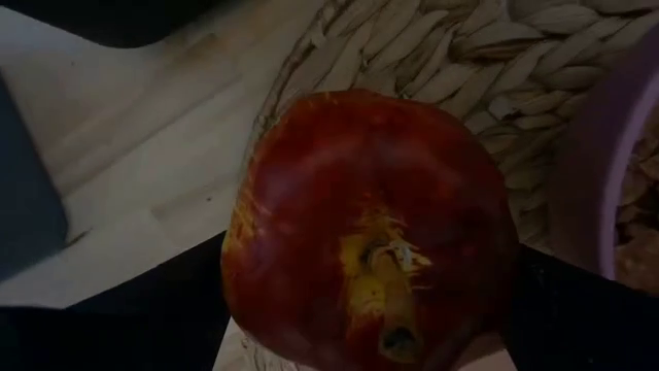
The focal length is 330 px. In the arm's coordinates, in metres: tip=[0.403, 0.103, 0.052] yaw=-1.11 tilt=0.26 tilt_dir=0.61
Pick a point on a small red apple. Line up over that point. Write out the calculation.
Small red apple: at (370, 232)
Spot straight below the gripper: (362, 246)
Error right in the picture ≈ -0.001 m
Error up in the picture ≈ 0.014 m
Picture right, in the arm's axes = (cos(yaw), sin(yaw)) = (cos(-1.11), sin(-1.11)) = (0.445, -0.896)
Picture up, in the arm's axes = (-sin(yaw), cos(yaw)) = (0.896, 0.445)
Move = error right * picture right + error up * picture up = -0.001 * (0.445, -0.896) + 0.014 * (0.896, 0.445) = (0.012, 0.007) m
Target = tip + move = (0.403, 0.103) + (0.012, 0.007) = (0.415, 0.110) m
Distance to move = sqrt(0.012^2 + 0.007^2) = 0.014 m
Lined up already (within 0.02 m)? 0.014 < 0.02, so yes
